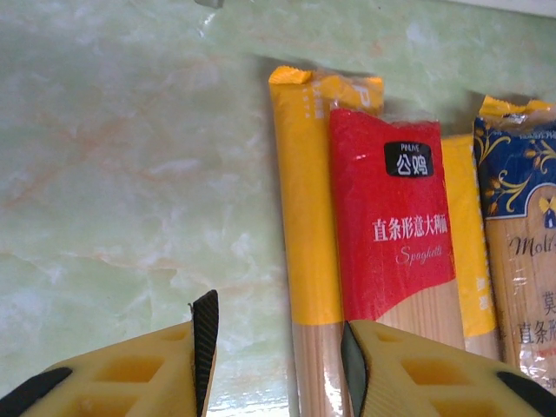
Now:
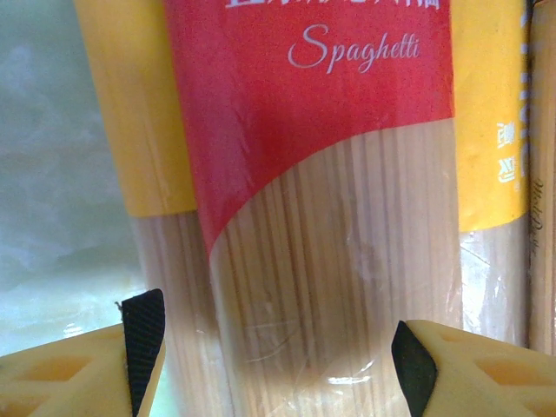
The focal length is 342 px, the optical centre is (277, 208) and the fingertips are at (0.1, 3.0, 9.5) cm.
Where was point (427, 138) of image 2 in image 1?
[446, 290]
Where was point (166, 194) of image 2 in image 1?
[324, 314]
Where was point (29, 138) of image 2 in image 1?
[241, 279]
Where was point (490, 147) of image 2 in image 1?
[473, 290]
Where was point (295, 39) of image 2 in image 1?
[398, 252]
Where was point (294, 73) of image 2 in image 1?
[397, 266]
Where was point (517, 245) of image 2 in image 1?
[494, 346]
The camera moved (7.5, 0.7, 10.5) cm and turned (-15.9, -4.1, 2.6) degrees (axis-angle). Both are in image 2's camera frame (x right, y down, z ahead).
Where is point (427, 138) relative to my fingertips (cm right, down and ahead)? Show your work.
In image 1: (446, 290)
Lens distortion: small
With the camera's turn undone = (446, 290) rotated by (15.9, 4.1, -2.6) degrees = (475, 186)
Parallax in x = 475 − 427 = 48 px
Pixels from centre = 475 − 277 = 198 px
Depth = (focal length × move right − pixels from centre × move ahead) / parallax = (342 × 7.5 − 198 × 10.5) / 48 = (2565 − 2079) / 48 = 486 / 48 = 10.1 cm
Right of the camera = (x − centre x) × depth / focal length = (427 − 277) × 10.1 / 342 = 4.4 cm
Down from the camera = (y − centre y) × depth / focal length = (138 − 208) × 10.1 / 342 = -2.1 cm
From the fingertips = (right, down, depth) − fingertips = (4.4, -2.1, 10.1) − (0.1, 3.0, 9.5) = (4.3, -5.1, 0.6) cm
Between the fingers? no
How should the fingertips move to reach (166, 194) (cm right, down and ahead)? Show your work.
In image 1: (324, 314)
Lens distortion: small
With the camera's turn undone = (324, 314) rotated by (15.9, 4.1, -2.6) degrees = (349, 214)
Parallax in x = 349 − 166 = 183 px
Pixels from centre = 349 − 277 = 72 px
Depth = (focal length × move right − pixels from centre × move ahead) / parallax = (342 × 7.5 − 72 × 10.5) / 183 = (2565 − 756) / 183 = 1809 / 183 = 9.9 cm
Right of the camera = (x − centre x) × depth / focal length = (166 − 277) × 9.9 / 342 = -3.2 cm
Down from the camera = (y − centre y) × depth / focal length = (194 − 208) × 9.9 / 342 = -0.4 cm
From the fingertips = (right, down, depth) − fingertips = (-3.2, -0.4, 9.9) − (0.1, 3.0, 9.5) = (-3.3, -3.4, 0.4) cm
Between the fingers? no
